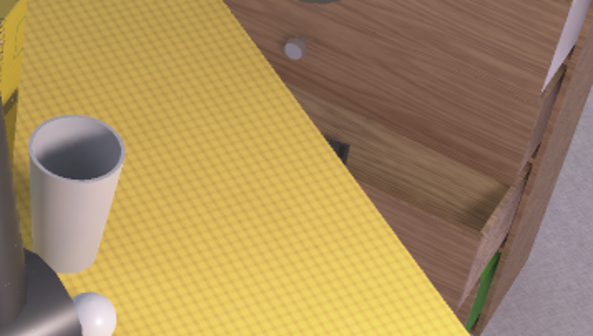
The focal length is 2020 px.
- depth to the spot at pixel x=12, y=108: 154 centimeters
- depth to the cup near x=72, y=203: 146 centimeters
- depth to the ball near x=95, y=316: 146 centimeters
